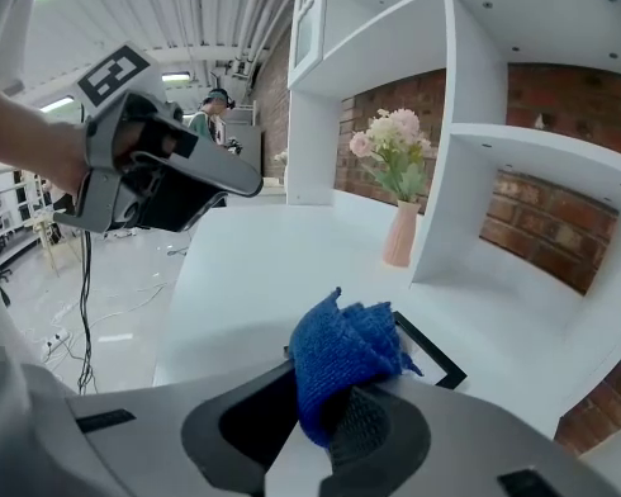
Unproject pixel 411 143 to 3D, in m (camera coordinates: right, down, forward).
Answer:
(0.178, -0.192, 0.308)

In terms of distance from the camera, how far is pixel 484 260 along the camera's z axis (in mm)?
356

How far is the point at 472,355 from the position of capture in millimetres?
169

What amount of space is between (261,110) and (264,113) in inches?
8.56

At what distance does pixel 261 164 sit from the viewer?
9.627 feet

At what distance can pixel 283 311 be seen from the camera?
24.2cm

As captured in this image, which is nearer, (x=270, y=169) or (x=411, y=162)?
(x=411, y=162)

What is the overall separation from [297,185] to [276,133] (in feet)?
5.340

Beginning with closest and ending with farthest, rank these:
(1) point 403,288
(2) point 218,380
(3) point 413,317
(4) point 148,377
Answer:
(2) point 218,380 → (3) point 413,317 → (1) point 403,288 → (4) point 148,377

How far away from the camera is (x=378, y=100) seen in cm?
69.6

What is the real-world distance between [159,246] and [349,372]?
3.256 metres

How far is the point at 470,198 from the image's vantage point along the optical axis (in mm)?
289

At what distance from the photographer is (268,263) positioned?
1.208 feet

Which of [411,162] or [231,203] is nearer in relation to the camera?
[411,162]

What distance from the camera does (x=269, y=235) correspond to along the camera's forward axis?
513 mm

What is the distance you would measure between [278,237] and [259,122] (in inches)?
133.63

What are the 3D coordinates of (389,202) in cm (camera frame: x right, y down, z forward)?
(31.0, -18.7, 72.8)
